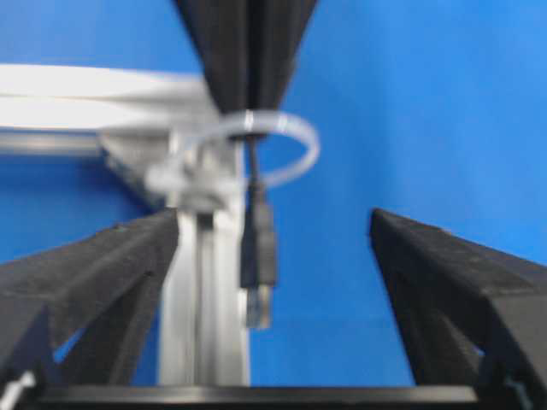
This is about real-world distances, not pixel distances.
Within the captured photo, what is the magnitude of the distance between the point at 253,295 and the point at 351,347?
7.6 centimetres

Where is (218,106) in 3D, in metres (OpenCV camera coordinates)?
(-0.016, -0.033, 0.188)

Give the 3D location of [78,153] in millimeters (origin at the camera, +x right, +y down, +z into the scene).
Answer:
(-83, -22, 242)

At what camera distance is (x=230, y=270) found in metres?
0.202

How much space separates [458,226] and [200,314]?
0.134 meters

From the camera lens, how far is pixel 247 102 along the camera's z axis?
189mm

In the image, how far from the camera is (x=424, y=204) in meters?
0.262

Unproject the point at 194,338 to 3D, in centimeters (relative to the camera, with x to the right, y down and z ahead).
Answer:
(-2.4, 4.8, 19.1)

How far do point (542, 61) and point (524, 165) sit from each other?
0.085 metres

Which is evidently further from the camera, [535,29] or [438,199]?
[535,29]

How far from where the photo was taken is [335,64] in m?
0.301

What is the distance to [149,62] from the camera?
283mm

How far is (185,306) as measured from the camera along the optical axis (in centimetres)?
19.3

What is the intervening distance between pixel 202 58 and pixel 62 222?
10.0cm

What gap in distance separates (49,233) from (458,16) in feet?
0.885

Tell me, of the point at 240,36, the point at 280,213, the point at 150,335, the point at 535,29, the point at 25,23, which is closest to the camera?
the point at 240,36

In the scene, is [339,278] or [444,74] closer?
[339,278]

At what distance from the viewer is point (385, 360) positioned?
220 mm

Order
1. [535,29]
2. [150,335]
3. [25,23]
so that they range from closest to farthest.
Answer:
1. [150,335]
2. [25,23]
3. [535,29]

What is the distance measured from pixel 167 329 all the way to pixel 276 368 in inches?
1.99

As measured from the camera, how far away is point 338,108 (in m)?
0.285

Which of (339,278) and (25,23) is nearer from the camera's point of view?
(339,278)

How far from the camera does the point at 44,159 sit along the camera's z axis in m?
0.246
